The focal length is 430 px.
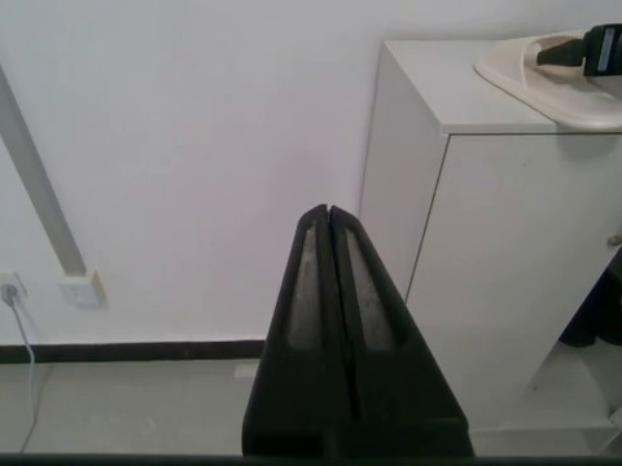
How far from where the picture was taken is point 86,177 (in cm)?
78.9

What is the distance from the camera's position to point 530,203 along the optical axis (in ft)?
1.66

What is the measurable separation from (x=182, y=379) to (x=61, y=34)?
2.845ft

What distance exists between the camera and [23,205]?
0.82 metres

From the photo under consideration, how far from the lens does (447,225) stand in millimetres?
514

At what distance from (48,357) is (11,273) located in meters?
0.33

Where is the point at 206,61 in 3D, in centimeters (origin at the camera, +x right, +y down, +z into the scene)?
(-17.0, -27.7, 67.5)

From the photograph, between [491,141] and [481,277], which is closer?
[491,141]

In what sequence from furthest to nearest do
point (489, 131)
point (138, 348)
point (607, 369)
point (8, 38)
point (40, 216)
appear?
point (138, 348) → point (607, 369) → point (40, 216) → point (8, 38) → point (489, 131)

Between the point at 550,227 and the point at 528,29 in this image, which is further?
the point at 528,29

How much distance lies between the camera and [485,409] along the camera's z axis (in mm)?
861

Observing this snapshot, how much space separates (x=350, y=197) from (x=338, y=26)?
32.5cm

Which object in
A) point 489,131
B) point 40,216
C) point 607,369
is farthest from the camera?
point 607,369

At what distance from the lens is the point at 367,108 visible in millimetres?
745

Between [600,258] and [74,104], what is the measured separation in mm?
842

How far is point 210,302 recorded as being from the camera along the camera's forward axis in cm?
104.4

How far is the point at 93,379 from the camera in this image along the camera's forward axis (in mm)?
1114

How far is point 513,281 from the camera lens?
59.7 cm

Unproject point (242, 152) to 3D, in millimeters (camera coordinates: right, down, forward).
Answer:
(-129, -151, 783)

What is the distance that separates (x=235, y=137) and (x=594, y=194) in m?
0.55

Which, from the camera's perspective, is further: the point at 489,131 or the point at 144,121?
the point at 144,121

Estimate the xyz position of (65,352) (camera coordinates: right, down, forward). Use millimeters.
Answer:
(-677, 330, 1119)

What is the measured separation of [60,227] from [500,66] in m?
0.84
